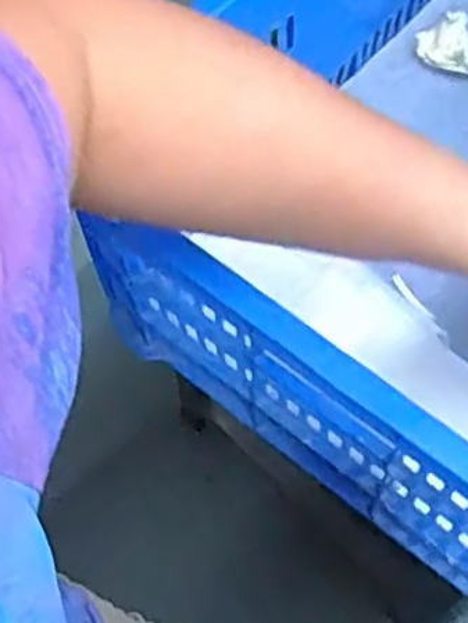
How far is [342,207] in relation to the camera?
0.368 m

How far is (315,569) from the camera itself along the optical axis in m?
1.094

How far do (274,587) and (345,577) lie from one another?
9.7 centimetres

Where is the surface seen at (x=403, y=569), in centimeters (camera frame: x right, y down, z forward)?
(21.4, 32.5, 104.6)

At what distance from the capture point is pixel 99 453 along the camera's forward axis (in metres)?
1.155

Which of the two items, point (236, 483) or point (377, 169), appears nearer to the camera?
point (377, 169)

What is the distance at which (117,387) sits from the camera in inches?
45.31

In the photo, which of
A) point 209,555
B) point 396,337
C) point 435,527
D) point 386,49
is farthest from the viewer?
point 209,555

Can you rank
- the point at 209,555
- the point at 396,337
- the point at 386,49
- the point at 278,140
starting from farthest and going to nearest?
the point at 209,555 → the point at 386,49 → the point at 396,337 → the point at 278,140

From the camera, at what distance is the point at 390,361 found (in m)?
0.569

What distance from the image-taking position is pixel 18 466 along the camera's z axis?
0.243 metres

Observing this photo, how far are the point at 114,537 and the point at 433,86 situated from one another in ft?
2.362

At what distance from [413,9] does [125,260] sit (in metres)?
0.376

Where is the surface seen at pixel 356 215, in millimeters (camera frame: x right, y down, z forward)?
(52, -40, 373)

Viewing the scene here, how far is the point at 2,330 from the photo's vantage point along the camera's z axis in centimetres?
24.2

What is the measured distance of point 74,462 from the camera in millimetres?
1157

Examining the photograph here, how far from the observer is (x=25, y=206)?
0.266 m

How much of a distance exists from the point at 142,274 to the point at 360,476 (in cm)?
18.1

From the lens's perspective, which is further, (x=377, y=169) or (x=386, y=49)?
(x=386, y=49)

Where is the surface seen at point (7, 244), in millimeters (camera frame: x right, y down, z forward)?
(-63, -18, 252)

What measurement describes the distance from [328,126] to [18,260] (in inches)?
5.89

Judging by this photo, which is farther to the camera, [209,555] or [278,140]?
[209,555]

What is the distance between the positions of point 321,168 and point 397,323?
10.51 inches
